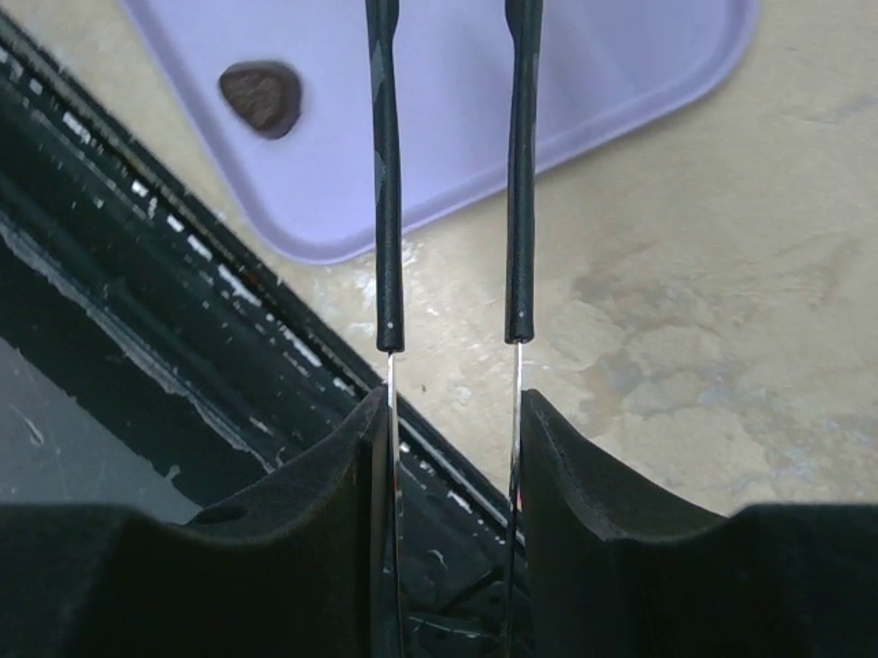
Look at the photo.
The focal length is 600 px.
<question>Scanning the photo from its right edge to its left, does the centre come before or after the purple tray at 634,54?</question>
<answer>after</answer>
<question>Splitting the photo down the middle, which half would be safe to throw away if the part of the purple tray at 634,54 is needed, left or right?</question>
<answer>left</answer>
